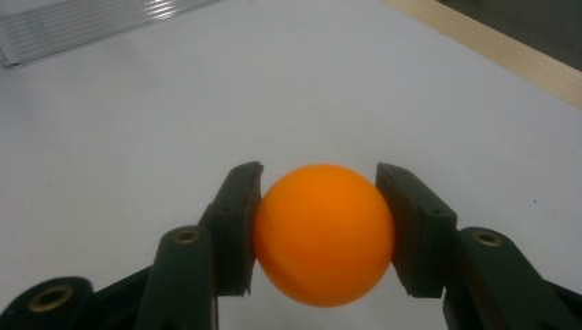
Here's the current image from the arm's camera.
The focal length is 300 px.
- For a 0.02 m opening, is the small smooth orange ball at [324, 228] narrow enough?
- No
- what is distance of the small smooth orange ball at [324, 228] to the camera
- 72 mm
